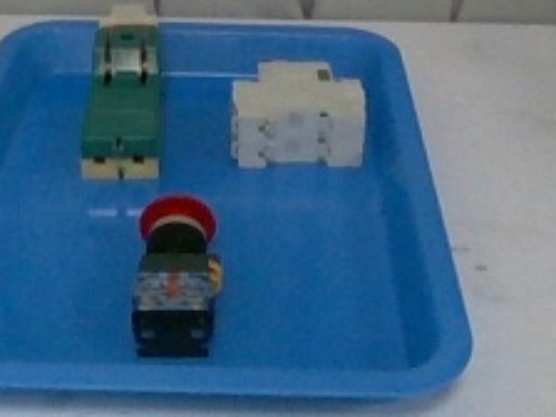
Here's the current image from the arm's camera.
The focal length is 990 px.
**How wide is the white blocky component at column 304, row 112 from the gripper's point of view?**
Around 76 millimetres, I'd say.

